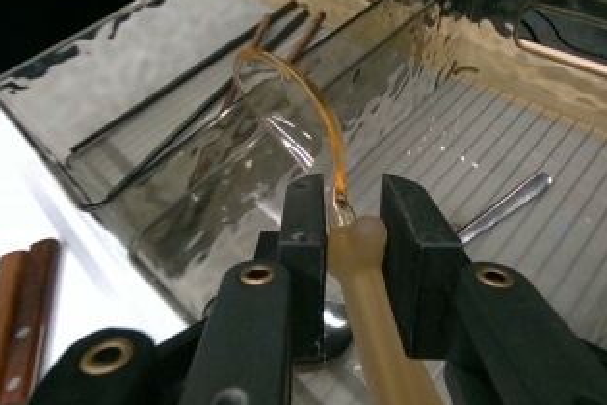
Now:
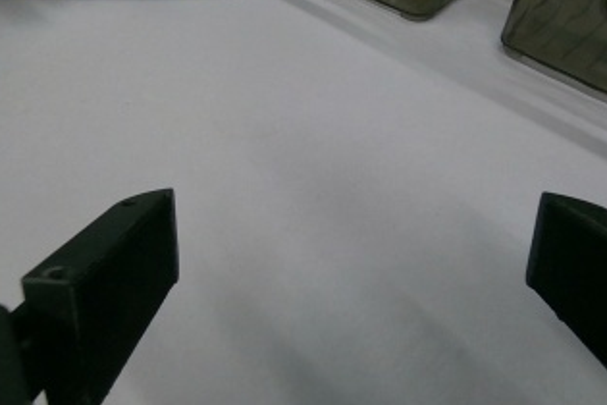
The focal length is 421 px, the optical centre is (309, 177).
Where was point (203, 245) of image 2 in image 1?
out of view
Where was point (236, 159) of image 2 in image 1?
out of view
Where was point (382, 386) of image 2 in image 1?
out of view
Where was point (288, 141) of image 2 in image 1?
out of view
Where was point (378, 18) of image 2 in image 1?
out of view
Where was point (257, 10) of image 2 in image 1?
out of view
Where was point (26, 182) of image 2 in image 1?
out of view
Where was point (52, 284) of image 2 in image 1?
on the gripper
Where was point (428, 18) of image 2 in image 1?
out of view
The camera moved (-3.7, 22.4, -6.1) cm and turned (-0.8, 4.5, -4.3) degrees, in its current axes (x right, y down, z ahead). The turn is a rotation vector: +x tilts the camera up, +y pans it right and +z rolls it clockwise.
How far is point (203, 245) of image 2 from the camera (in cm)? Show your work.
Match in image 1: out of view, so can't triangulate
Depth by eye ≈ 14.3 cm
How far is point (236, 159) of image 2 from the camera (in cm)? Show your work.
Match in image 1: out of view, so can't triangulate
Depth by eye ≈ 16.6 cm
